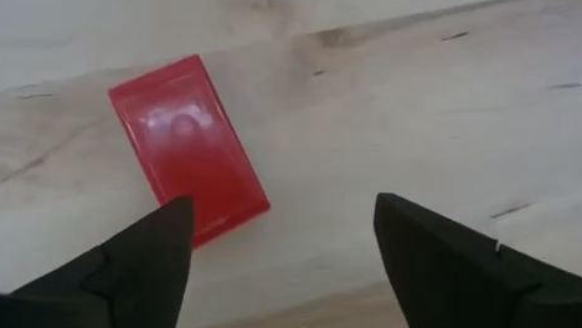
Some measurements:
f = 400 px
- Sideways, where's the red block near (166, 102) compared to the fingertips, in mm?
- I'd say 41 mm left.
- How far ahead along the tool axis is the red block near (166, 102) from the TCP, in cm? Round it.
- Approx. 4 cm.
